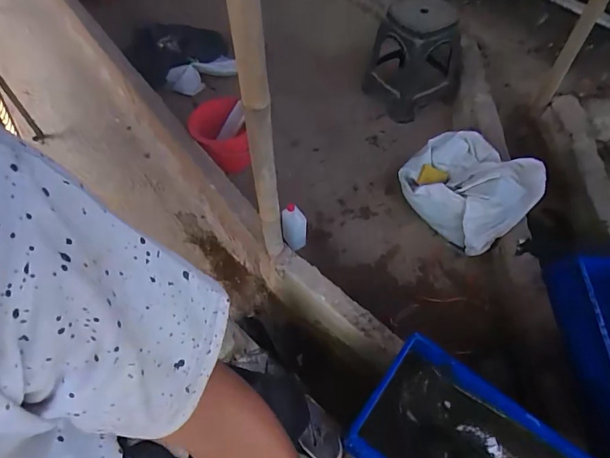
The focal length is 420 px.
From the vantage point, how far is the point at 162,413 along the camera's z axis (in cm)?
24.6

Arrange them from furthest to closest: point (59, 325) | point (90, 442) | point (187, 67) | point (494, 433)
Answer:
point (187, 67), point (494, 433), point (90, 442), point (59, 325)

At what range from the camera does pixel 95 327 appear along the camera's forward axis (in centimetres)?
17.5

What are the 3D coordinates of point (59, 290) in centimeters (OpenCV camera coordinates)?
(-9.0, 2.2, 15.2)

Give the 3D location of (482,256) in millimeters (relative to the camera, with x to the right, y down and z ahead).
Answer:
(720, 111, 1732)

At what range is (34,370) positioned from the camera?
6.46 inches

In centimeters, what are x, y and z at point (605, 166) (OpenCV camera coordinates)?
(141.8, -29.6, 202.5)

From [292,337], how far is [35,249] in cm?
146.2

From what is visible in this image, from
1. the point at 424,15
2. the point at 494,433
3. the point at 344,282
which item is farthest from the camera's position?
the point at 424,15

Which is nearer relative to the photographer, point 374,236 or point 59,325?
point 59,325

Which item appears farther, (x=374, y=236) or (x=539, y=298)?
(x=374, y=236)

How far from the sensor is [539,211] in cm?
201.3

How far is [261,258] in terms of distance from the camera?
1.60m

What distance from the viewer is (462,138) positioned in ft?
5.70

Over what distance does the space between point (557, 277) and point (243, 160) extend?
1243mm

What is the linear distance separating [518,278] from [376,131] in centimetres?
105.5

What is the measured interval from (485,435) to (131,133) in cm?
193.5

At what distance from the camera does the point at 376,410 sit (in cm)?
117.6

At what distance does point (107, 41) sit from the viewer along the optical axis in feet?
7.07

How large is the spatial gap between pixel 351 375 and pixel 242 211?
2.347 feet

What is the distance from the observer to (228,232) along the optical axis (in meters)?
1.71

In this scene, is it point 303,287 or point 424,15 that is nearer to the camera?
point 303,287

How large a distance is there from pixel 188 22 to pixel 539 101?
1.84m
